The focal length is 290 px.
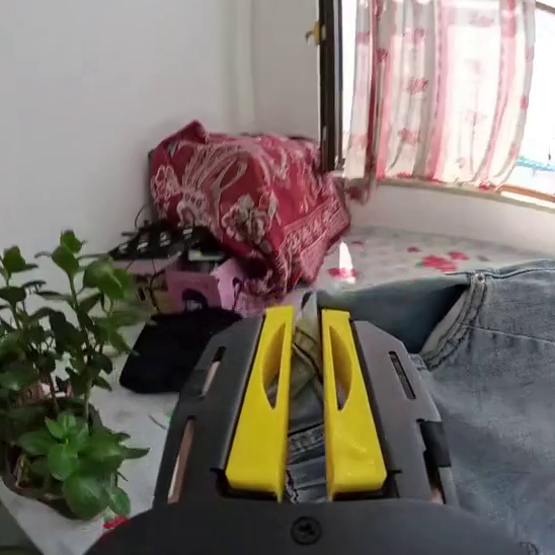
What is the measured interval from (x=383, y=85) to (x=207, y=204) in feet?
4.308

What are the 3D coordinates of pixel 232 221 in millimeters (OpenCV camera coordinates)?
(-148, -184, 925)

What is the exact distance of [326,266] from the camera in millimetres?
1371

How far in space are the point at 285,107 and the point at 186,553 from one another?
79.19 inches

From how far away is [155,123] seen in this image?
108.7cm

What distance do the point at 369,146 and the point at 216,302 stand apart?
4.457ft

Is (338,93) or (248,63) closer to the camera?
(338,93)

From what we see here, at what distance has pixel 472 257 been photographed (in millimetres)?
1395

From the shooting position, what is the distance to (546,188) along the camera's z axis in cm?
138.6

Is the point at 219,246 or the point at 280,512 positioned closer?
the point at 280,512

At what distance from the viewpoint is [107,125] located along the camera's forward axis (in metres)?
0.869

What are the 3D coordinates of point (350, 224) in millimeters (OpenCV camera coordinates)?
(471, -353, 1805)

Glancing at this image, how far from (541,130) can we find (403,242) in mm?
1323

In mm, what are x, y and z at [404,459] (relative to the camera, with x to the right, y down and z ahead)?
(31, 45, 57)

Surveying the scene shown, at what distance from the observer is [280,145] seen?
1.187 m

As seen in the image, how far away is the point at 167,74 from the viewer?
105.9cm

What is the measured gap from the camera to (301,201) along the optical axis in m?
1.273

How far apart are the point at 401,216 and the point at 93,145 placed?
164.6cm

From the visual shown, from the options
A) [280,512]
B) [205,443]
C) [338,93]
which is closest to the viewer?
[280,512]

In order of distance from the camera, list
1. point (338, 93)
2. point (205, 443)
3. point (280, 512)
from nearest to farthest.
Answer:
point (280, 512) < point (205, 443) < point (338, 93)

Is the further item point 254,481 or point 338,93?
point 338,93

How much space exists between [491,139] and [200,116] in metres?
1.710

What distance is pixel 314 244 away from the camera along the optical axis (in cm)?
135.5
